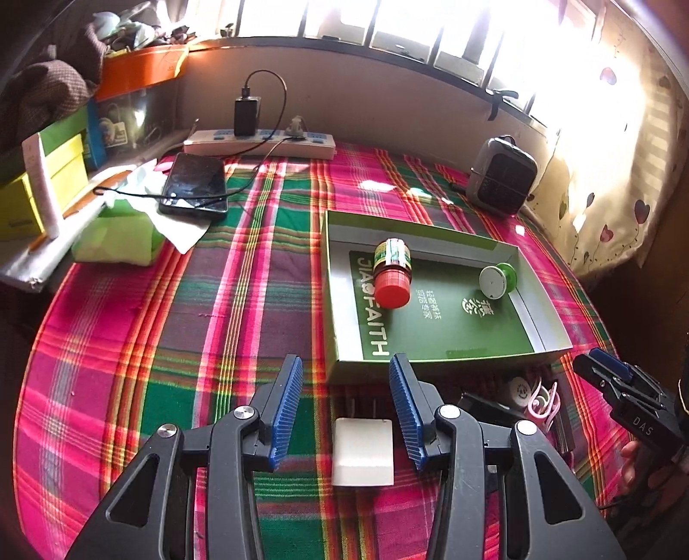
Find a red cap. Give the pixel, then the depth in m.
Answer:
[392, 276], 0.198 m

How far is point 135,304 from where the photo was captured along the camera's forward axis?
16.5 centimetres

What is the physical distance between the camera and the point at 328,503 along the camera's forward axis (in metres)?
0.115

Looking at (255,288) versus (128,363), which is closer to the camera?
(128,363)

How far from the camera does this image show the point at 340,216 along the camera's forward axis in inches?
9.25

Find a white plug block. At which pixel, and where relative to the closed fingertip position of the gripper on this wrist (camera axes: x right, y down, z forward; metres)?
(364,452), offset (0.011, 0.050, -0.008)

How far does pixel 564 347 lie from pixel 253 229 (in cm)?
32.4

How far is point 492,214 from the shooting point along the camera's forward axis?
0.411 m

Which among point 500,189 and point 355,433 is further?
point 500,189

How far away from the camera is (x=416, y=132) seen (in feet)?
1.617

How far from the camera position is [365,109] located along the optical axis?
45.8 centimetres

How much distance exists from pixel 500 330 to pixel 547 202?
22.61 inches

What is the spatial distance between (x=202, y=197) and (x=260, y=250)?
3.57 inches

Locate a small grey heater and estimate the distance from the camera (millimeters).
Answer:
(502, 175), 356 millimeters

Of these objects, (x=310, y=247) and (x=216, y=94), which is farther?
(x=216, y=94)

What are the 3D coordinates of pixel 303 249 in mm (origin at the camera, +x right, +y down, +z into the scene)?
(-37, -40, 240)

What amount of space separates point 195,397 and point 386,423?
11.7 centimetres

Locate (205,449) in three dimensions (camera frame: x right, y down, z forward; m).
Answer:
(-0.042, 0.047, 0.062)

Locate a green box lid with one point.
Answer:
(340, 310)

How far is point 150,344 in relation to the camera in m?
0.150

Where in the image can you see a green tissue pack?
(116, 239)

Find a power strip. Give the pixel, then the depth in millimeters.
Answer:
[263,144], 358 millimeters

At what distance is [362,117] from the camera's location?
0.471 m
